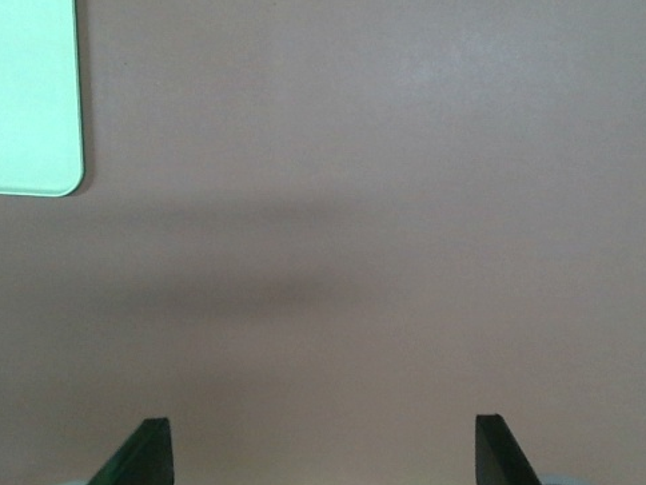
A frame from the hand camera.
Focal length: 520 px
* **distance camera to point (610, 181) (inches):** 22.0
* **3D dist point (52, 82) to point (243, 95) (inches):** 8.4
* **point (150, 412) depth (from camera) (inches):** 27.0
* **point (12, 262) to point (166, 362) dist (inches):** 8.7
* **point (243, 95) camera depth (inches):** 22.7
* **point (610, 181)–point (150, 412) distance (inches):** 24.9
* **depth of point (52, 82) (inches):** 23.3
